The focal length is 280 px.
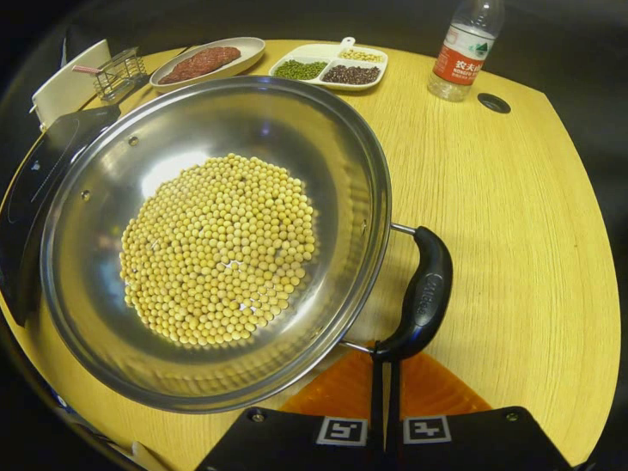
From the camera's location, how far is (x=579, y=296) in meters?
0.158

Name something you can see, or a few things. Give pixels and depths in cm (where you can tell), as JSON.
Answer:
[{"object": "water bottle", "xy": [466, 44]}, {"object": "black induction cooktop", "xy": [25, 198]}, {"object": "wooden table", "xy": [519, 241], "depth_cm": 19.6}, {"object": "pot", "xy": [89, 198]}]

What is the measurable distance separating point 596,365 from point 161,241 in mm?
400

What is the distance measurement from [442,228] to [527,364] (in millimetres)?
149

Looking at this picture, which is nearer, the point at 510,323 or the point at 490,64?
the point at 510,323

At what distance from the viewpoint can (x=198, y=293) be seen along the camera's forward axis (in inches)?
7.15

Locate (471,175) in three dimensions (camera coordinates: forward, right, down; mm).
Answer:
(237, 154, -69)

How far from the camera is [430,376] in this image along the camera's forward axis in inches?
3.76

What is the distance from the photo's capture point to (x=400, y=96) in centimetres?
30.8

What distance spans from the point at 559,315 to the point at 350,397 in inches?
7.92

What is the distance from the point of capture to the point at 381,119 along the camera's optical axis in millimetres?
286

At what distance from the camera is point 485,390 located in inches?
5.38

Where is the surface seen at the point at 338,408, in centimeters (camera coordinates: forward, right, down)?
(8.2, 0.4, 7.1)

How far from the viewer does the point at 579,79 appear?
24.5cm

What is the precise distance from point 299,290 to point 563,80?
594mm

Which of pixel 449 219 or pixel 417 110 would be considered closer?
pixel 449 219

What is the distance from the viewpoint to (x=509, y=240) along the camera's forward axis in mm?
198

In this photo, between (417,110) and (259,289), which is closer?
(259,289)
